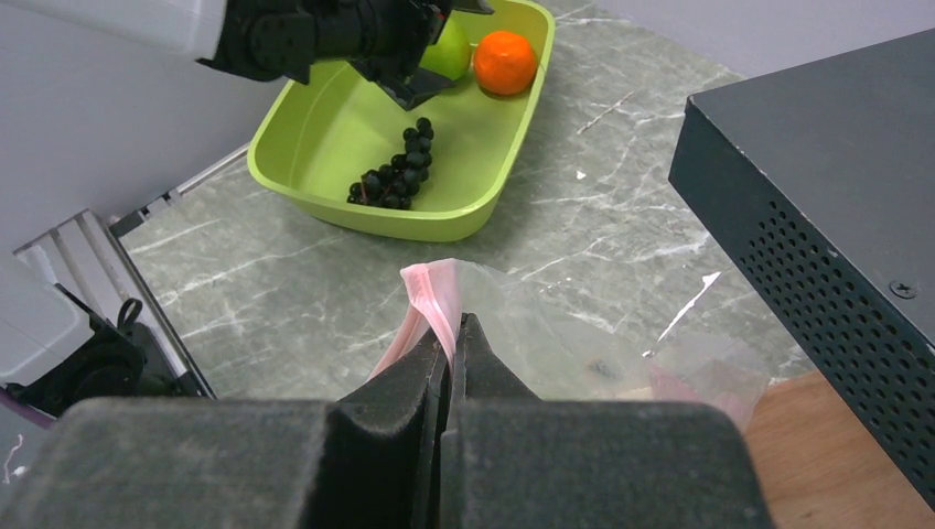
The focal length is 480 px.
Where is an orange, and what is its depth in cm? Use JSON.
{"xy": [504, 55], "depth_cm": 58.0}
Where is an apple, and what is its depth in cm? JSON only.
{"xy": [445, 57], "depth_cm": 59.1}
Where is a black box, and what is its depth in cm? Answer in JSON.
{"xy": [803, 173], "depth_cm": 15.5}
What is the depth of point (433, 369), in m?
0.097
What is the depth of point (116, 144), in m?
0.550
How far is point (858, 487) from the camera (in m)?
0.355
